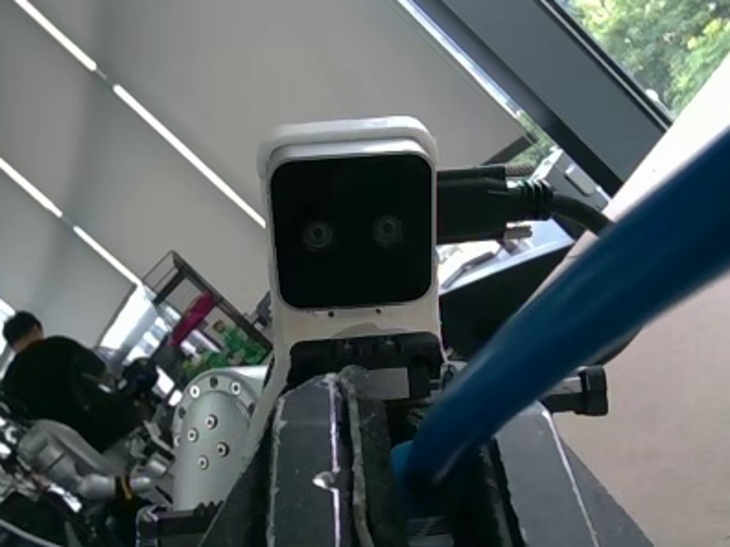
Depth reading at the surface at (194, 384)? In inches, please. roughly 12.2 inches
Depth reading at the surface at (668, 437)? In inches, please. roughly 14.5 inches
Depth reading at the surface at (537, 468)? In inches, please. roughly 2.7 inches
